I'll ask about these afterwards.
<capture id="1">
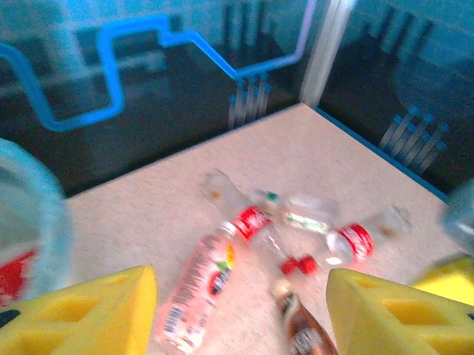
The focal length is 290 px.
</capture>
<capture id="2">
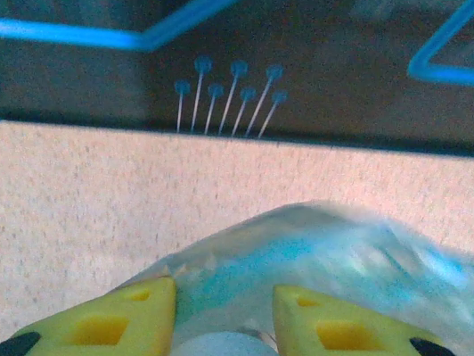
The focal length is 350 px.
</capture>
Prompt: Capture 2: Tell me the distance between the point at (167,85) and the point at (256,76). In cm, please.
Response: 9.7

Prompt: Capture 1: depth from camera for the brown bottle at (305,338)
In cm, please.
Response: 38.0

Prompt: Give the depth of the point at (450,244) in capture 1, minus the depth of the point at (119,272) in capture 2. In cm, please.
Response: 19.8

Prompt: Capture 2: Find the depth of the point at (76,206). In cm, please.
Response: 38.8

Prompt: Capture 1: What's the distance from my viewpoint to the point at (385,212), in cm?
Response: 59.9

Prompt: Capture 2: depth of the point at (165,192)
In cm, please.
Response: 41.6

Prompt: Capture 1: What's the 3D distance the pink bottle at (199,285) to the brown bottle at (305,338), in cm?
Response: 16.0

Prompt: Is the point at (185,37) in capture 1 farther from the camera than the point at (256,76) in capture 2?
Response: yes

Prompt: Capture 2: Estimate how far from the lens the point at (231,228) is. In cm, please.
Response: 39.4

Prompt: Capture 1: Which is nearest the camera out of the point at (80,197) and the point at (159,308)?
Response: point at (159,308)

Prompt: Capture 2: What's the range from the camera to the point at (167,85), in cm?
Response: 37.2

